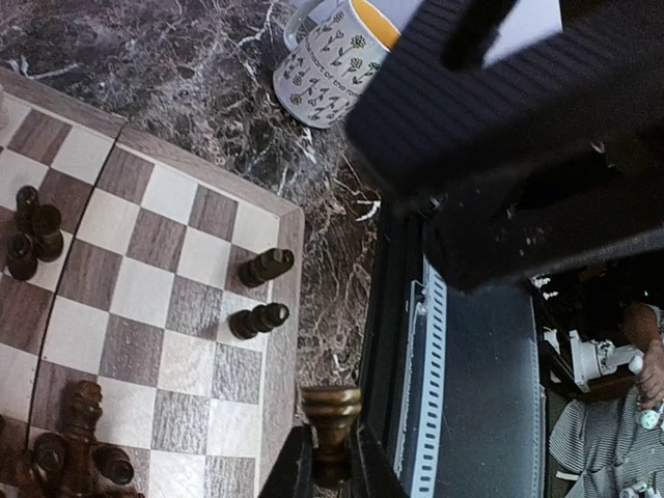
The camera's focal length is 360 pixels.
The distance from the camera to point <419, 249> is 41 centimeters.
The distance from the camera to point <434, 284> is 40 centimeters.
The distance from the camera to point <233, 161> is 27 centimeters.
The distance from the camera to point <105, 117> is 18 centimeters.
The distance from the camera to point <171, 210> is 19 centimeters.
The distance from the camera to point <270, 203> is 24 centimeters.
